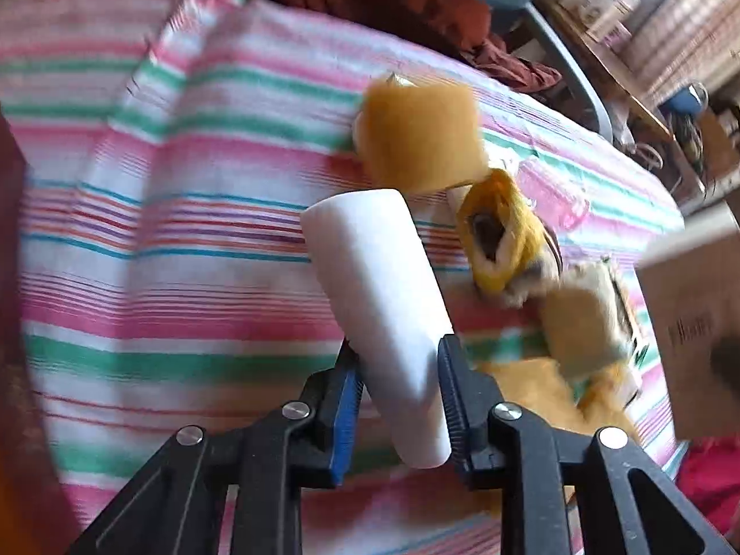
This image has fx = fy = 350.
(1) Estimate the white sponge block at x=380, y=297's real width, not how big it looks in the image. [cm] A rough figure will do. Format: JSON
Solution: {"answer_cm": 3}
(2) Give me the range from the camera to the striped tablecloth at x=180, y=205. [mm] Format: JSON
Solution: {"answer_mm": 146}
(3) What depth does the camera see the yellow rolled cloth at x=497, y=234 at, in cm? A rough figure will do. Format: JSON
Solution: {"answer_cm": 18}
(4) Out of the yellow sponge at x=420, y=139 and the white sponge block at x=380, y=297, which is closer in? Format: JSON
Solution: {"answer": "white sponge block"}
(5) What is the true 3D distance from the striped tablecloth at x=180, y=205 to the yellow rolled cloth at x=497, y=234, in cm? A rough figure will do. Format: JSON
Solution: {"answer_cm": 16}
